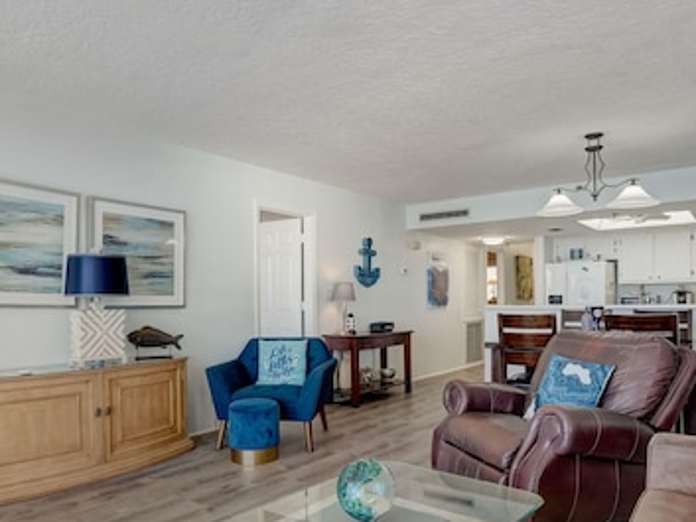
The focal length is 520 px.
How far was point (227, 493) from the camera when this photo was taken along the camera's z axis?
9.64 feet

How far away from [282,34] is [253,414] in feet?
7.63

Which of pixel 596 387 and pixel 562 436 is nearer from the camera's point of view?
pixel 562 436

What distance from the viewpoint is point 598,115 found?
3.73 metres

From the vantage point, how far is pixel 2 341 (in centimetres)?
326

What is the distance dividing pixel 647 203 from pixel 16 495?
4666 mm

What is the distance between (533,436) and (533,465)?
0.13 meters

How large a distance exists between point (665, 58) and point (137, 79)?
2917 millimetres

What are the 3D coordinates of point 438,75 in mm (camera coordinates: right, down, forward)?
(520, -1051, 3101)

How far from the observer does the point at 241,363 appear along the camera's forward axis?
4218 millimetres

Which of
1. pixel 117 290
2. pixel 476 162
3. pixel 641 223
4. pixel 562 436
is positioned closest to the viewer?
pixel 562 436

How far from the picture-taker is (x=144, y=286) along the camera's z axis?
404 centimetres

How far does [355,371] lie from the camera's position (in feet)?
17.7

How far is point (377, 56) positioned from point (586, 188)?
11.8 ft

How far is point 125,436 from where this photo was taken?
3403 mm

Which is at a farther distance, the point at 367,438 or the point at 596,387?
the point at 367,438

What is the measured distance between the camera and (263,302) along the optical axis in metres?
5.59

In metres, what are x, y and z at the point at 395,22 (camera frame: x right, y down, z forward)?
(0.22, -1.09, 2.52)

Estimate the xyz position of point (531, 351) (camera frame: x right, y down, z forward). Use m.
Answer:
(1.56, 0.79, 4.42)

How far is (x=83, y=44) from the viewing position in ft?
8.81

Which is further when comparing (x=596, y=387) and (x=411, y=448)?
(x=411, y=448)

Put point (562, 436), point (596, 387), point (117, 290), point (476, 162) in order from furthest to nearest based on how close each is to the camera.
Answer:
point (476, 162) → point (117, 290) → point (596, 387) → point (562, 436)

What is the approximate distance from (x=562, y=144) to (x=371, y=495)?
145 inches
